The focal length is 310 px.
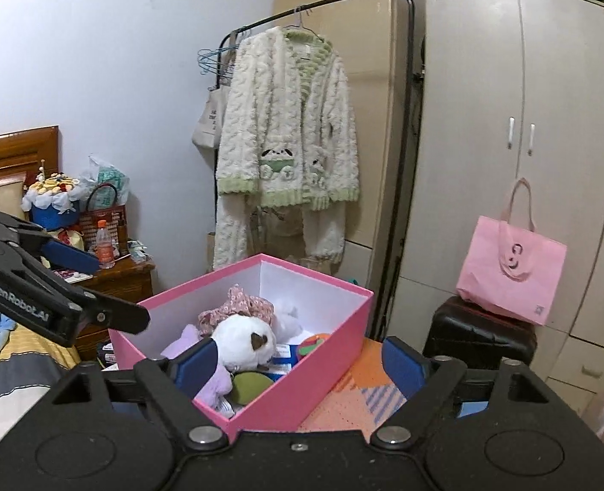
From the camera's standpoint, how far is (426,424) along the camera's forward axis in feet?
0.179

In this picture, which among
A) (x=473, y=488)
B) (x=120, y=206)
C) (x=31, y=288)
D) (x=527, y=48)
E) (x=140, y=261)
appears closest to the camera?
(x=473, y=488)

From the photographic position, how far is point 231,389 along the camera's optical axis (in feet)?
1.098

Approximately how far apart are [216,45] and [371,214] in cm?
112.4

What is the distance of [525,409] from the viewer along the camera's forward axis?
0.166 feet

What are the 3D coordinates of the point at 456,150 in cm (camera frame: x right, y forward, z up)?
(50.2, 92.1, 31.7)

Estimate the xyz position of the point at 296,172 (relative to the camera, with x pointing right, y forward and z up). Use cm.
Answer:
(-1.8, 104.0, 24.4)

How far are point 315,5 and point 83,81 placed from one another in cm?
95.5

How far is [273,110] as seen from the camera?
0.953 metres

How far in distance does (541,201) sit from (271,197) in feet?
2.870

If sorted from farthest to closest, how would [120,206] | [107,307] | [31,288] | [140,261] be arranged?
[120,206] → [140,261] → [107,307] → [31,288]

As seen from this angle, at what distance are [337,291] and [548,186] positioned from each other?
81.8 cm

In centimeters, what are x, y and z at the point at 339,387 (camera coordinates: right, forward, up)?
(5.0, 38.8, -18.6)

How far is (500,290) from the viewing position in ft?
2.605

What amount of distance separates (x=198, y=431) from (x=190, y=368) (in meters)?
0.061

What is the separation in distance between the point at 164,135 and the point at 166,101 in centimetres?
16.2

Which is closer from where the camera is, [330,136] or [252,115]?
[252,115]

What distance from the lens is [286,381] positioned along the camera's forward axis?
25.9cm

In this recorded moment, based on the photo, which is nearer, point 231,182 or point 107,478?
point 107,478

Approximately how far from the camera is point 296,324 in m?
0.490

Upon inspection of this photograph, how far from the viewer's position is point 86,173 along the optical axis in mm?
1039

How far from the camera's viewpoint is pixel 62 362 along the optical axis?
26.77 inches

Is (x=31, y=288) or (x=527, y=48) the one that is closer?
(x=31, y=288)
